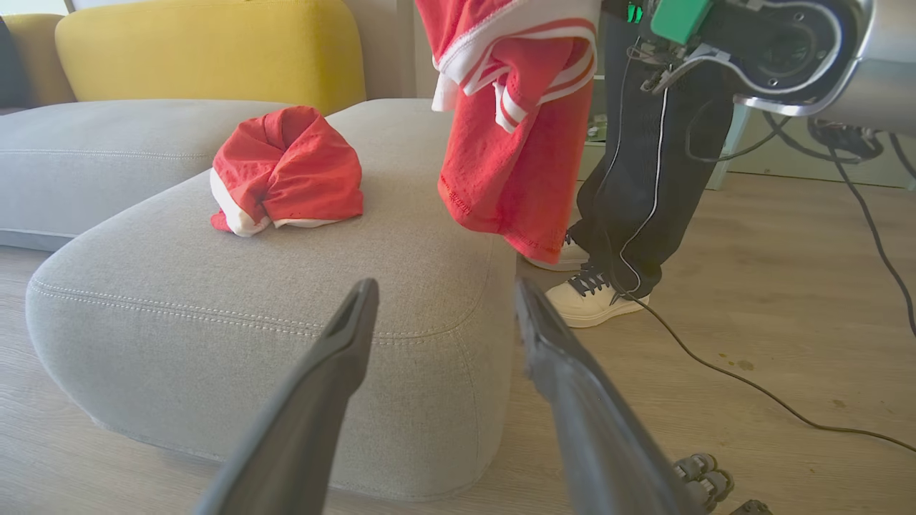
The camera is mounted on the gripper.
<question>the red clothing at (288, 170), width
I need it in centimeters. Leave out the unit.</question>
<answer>17.2</answer>
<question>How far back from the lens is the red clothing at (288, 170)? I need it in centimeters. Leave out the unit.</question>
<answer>38.9</answer>
